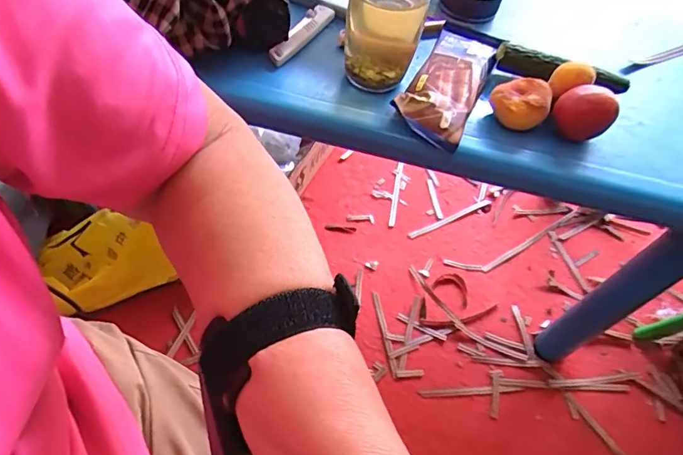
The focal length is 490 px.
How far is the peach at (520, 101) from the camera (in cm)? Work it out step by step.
Edges: (489, 100), (552, 100)
Physical span ≈ 6.2 cm
Span in pixels = 552 − 489 = 63 px
Distance = focal length × physical span / span in pixels = 490 × 6.2 / 63 = 48.2 cm
